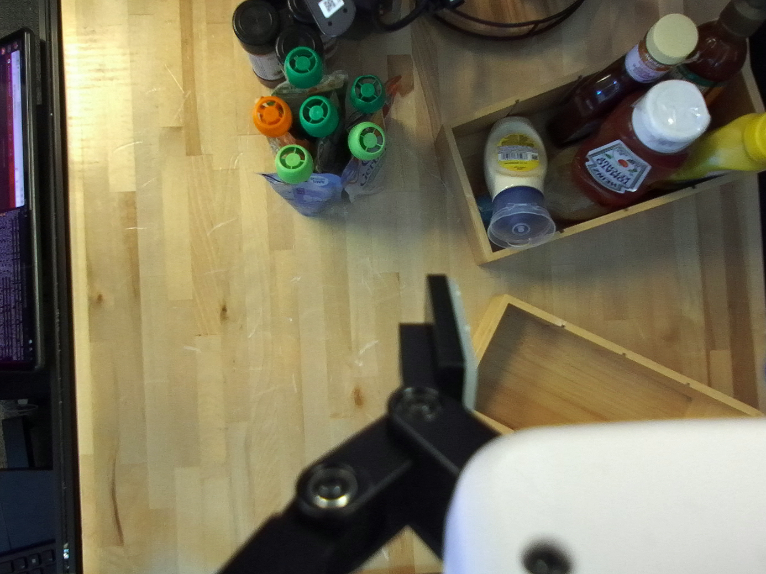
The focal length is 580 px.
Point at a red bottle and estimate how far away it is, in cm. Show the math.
Position in the image: (636, 152)
Edge pixels: (612, 112), (672, 172)
Apparent size = sqrt((672 - 612)^2 + (172 - 112)^2) = 85 px
True size ≈ 7.1 cm
Depth = focal length * true size / apparent size = 580 * 7.1 / 85 = 48.4 cm
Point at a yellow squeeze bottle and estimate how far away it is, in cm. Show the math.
Position in the image: (746, 146)
Edge pixels: (733, 120), (741, 170)
Apparent size = sqrt((741 - 733)^2 + (170 - 120)^2) = 51 px
True size ≈ 4.3 cm
Depth = focal length * true size / apparent size = 580 * 4.3 / 51 = 48.9 cm
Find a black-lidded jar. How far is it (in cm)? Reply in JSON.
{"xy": [253, 30], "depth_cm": 53.2}
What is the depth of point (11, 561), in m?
0.793
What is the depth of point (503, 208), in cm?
54.6
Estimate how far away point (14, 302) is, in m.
0.622
